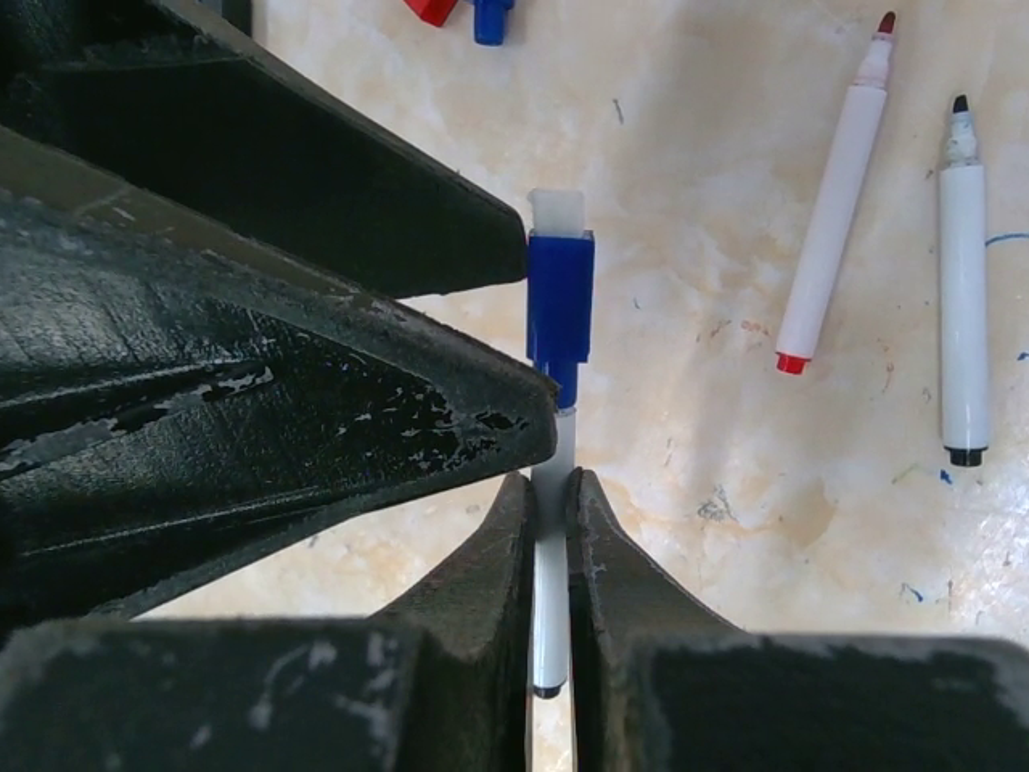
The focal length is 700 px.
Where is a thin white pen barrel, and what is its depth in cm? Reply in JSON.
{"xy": [965, 422], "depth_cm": 16.7}
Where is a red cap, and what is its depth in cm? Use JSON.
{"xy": [790, 362], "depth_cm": 18.1}
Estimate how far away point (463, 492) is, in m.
0.247
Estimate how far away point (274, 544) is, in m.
0.086
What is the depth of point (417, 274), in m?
0.128
